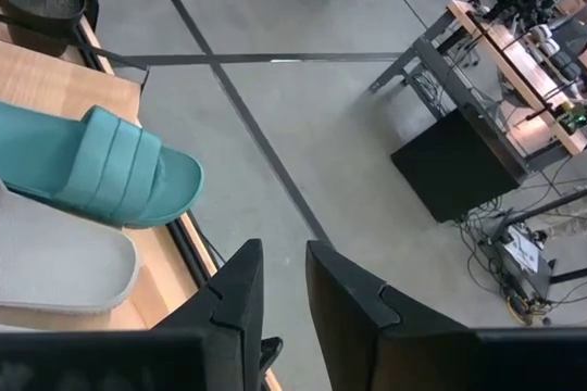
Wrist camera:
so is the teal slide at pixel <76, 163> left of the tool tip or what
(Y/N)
Y

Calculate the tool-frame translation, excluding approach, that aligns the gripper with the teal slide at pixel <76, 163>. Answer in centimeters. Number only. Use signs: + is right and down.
-16.9, 2.8

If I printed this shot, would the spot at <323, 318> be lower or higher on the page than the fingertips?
lower

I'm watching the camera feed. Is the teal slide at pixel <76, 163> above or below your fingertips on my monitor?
above

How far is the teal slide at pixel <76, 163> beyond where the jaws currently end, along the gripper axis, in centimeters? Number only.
20.0

